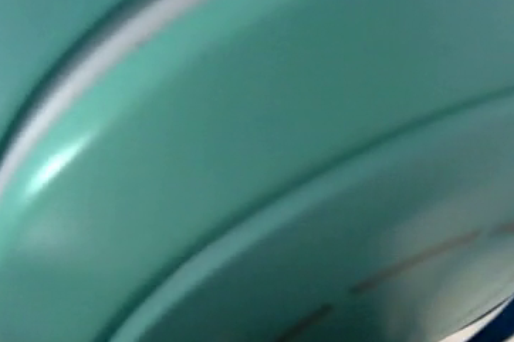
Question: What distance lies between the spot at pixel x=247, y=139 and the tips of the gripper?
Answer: The gap between the jaw tips and the spot at pixel x=247, y=139 is about 10.9 centimetres.

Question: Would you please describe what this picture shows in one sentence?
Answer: It is a blurry close-up of a shiny teal-green object with curved ridges, with some brownish dashes along its lower part and a bit of dark blue in the bottom right corner.

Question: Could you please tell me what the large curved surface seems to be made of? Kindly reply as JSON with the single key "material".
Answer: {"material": "smooth, glossy plastic or painted metal"}

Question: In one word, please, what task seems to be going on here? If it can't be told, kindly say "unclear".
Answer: Unclear

